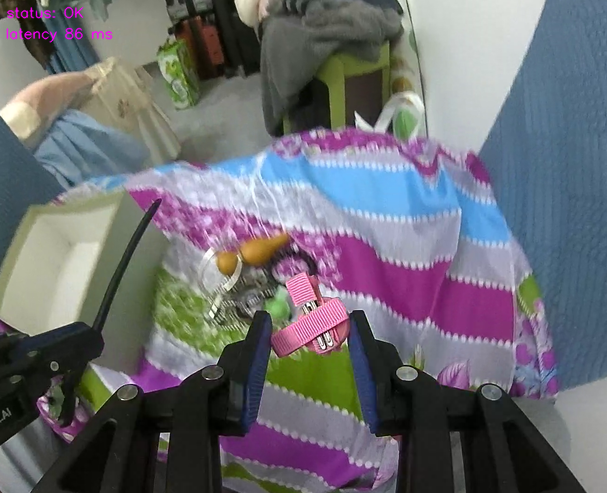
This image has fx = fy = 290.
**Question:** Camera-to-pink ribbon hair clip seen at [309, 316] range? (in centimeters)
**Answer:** 11.4 centimeters

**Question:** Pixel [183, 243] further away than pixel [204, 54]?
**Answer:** No

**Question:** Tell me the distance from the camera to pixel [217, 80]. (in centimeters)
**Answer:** 140.5 centimeters

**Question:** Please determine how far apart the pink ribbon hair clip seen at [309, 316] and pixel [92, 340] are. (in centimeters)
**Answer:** 12.4 centimeters

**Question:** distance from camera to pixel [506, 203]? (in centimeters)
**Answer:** 29.3 centimeters

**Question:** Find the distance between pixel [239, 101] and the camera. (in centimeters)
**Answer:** 124.8 centimeters

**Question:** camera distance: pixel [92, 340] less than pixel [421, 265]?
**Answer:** Yes

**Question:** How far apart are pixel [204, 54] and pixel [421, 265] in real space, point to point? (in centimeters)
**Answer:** 160.9 centimeters

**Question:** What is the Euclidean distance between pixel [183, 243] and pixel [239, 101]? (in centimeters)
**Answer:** 117.5 centimeters

